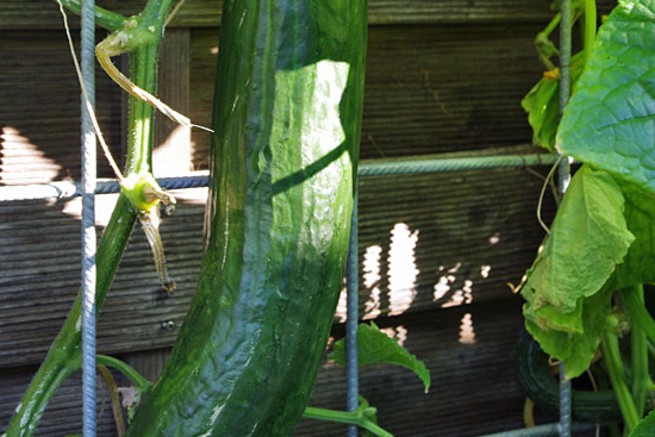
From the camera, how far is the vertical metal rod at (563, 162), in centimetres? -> 80.3
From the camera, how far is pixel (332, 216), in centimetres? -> 67.9
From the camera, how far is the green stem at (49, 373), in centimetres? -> 70.0
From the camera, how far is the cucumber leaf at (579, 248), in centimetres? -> 74.2
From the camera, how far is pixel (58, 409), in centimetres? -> 83.1
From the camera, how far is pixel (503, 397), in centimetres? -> 94.8
